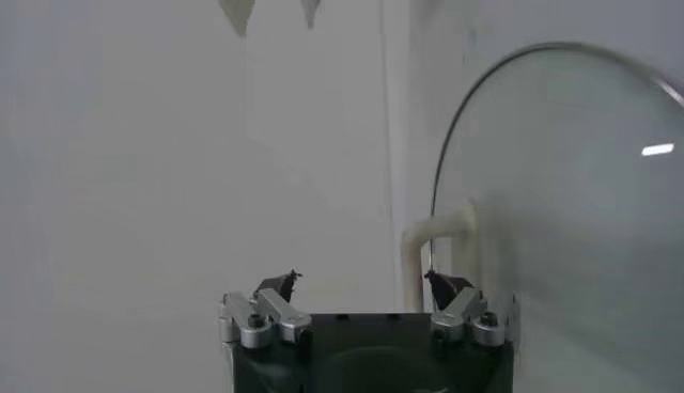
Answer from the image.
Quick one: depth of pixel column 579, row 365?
~179 millimeters

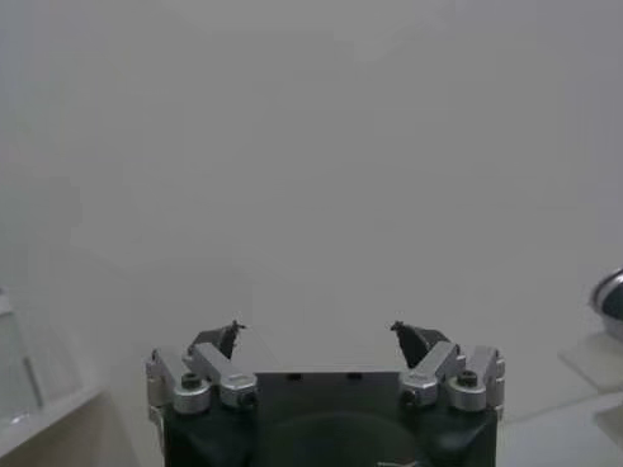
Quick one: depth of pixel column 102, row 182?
~628 millimeters

